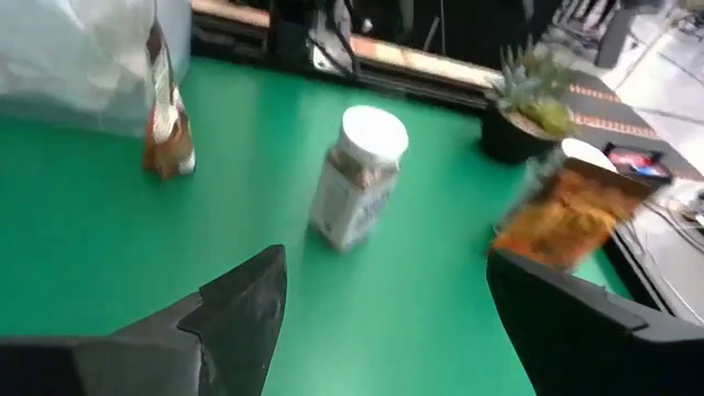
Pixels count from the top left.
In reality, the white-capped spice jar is 56 mm wide.
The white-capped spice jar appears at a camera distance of 242 mm.
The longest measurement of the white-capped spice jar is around 113 mm.
